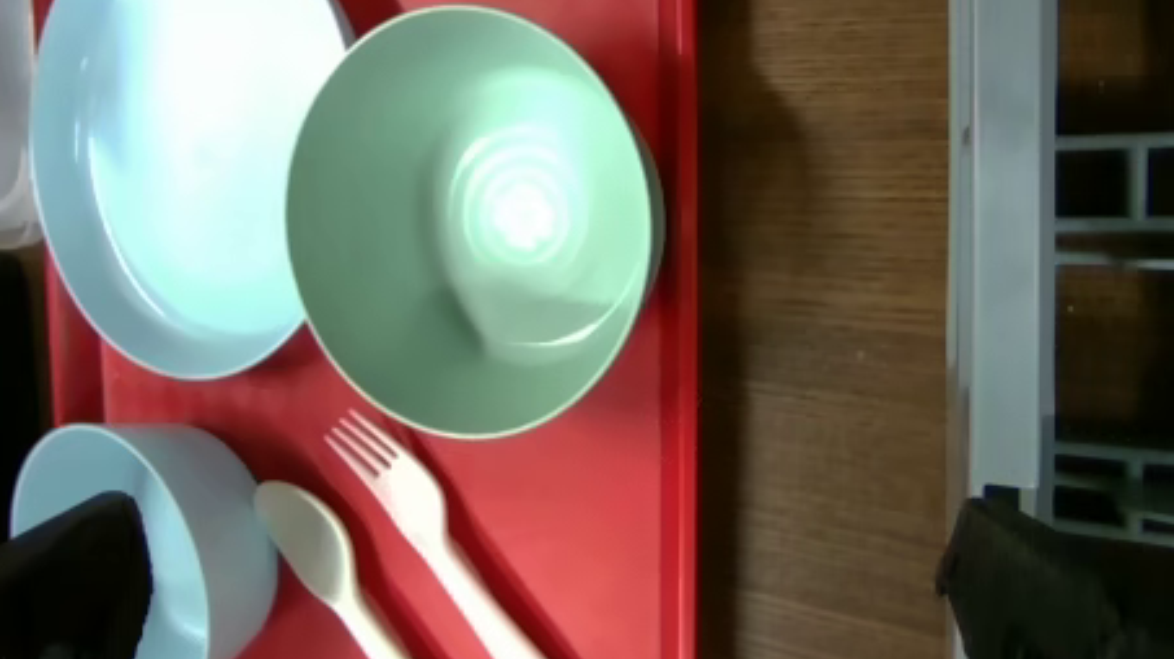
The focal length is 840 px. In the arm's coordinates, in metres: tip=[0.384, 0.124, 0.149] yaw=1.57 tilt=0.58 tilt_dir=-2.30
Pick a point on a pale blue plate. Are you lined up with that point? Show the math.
Pale blue plate: pixel (198, 35)
Going straight down, the gripper lands at: (799, 327)
Gap right in the image ≈ -0.237 m
Gap up in the image ≈ 0.099 m
Image right, in the arm's axes = (cos(yaw), sin(yaw)) = (cos(1.57), sin(1.57)) = (0.001, 1.000)
Image up, in the arm's axes = (-sin(yaw), cos(yaw)) = (-1.000, 0.001)
Move = gap right · image right + gap up · image up = -0.237 · (0.001, 1.000) + 0.099 · (-1.000, 0.001) = (-0.099, -0.237) m
Goal = tip + move = (0.384, 0.124) + (-0.099, -0.237) = (0.285, -0.113) m
Distance to move = √((-0.099)² + (-0.237)²) = 0.257 m
Lined up (within 0.02 m)? 0.257 ≥ 0.02, so no
